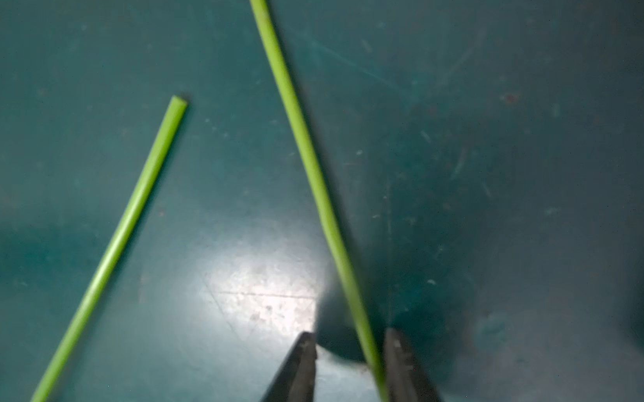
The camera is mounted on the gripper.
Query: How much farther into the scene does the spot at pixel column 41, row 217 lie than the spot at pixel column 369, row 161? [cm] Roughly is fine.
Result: 4 centimeters
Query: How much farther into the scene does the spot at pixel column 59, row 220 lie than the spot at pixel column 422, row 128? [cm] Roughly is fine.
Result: 4 centimeters
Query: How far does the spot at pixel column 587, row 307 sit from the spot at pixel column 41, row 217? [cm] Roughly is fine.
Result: 22 centimeters
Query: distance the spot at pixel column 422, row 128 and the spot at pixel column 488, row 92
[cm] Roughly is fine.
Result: 2 centimeters
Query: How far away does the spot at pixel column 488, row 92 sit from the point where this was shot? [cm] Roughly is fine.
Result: 8 centimeters
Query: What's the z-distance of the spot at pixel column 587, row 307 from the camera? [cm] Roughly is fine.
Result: 8 centimeters
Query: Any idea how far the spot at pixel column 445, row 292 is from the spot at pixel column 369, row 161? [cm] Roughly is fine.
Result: 5 centimeters
